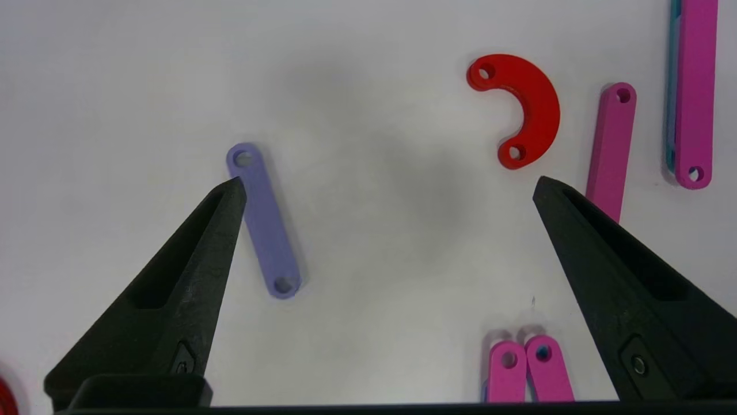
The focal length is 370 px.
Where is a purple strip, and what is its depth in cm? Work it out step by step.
Location: (264, 221)
Edges: (239, 143), (289, 297)
Size in the image = sqrt((289 - 239)^2 + (297 - 143)^2) = 162 px
Real size ≈ 8.8 cm
Depth = focal length * real size / size in the image = 370 * 8.8 / 162 = 20.1 cm
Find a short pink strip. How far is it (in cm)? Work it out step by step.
Location: (610, 150)
Edges: (593, 148), (628, 153)
Size in the image = sqrt((628 - 593)^2 + (153 - 148)^2) = 35 px
Real size ≈ 2.1 cm
Depth = focal length * real size / size in the image = 370 * 2.1 / 35 = 22.2 cm
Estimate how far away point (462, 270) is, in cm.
21.3
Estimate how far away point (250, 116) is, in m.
0.21
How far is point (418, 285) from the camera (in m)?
0.21
